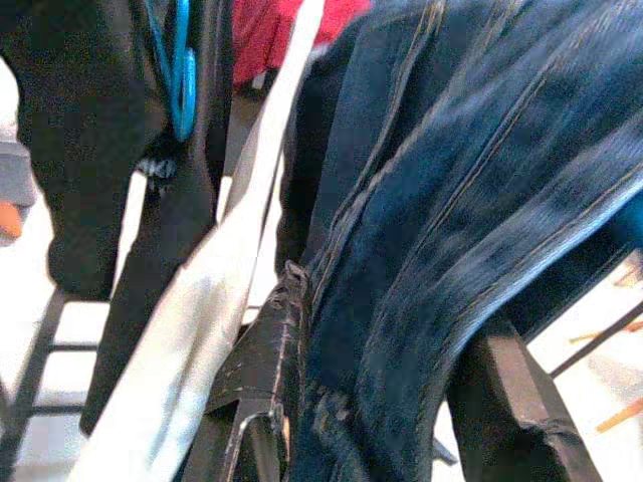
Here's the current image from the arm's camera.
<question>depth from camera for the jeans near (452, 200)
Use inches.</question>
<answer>Approx. 3.8in.</answer>
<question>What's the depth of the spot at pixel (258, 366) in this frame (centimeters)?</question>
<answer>Approx. 6.9cm.</answer>
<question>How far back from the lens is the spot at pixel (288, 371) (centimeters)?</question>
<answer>Approx. 6.9cm.</answer>
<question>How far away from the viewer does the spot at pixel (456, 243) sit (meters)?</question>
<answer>Approx. 0.089m.</answer>
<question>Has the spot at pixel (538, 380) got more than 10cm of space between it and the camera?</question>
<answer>No.</answer>
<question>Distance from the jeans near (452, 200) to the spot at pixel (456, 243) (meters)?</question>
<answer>Approx. 0.012m.</answer>
